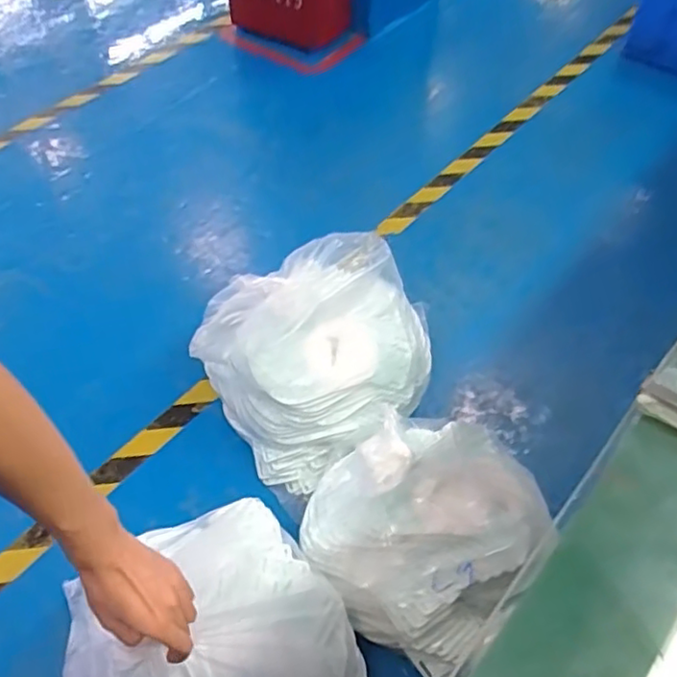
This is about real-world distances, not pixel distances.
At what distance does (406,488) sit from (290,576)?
202mm

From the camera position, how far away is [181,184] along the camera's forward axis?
5.465 ft

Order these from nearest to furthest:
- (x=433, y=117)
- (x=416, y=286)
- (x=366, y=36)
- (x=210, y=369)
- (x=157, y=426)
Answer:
(x=210, y=369) < (x=157, y=426) < (x=416, y=286) < (x=433, y=117) < (x=366, y=36)

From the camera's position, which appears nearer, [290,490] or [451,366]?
[290,490]

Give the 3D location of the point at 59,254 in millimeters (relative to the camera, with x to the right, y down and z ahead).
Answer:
(-623, -182, 1424)

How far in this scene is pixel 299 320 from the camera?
92.0 cm

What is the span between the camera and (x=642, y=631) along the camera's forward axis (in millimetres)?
1010

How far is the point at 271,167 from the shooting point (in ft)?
5.550

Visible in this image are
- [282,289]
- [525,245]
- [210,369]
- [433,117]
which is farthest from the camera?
[433,117]

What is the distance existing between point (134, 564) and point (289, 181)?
4.280ft

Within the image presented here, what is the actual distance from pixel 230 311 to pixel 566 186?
1.041m

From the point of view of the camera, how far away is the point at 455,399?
1.169 m

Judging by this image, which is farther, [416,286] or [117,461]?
[416,286]

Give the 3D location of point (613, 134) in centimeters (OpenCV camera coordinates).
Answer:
(72.6, -53.0, 179.6)

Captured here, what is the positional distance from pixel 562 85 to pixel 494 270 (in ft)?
2.530

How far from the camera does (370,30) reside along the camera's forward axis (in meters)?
2.087

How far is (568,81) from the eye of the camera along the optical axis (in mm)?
1946

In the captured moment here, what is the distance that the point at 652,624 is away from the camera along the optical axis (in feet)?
3.327

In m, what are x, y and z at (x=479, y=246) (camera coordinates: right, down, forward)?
(0.324, -0.207, 1.518)

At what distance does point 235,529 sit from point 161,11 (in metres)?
2.227

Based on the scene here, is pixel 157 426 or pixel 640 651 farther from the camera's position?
pixel 157 426

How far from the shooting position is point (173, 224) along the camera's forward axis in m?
1.521

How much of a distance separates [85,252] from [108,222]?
0.154 m
